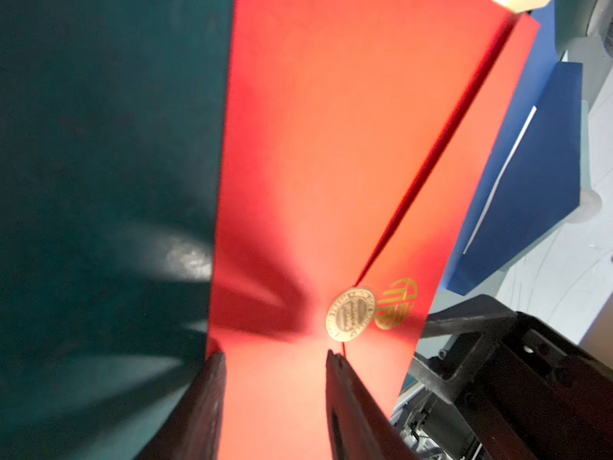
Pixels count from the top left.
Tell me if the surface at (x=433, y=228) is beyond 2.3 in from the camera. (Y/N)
Y
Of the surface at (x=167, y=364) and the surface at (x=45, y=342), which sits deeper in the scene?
I'd go with the surface at (x=167, y=364).
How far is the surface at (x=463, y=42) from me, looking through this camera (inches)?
It's about 3.6 in away.
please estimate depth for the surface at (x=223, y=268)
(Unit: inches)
Somewhere near 3.0 in.
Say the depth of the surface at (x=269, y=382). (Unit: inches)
The surface at (x=269, y=382) sits about 4.1 in away.
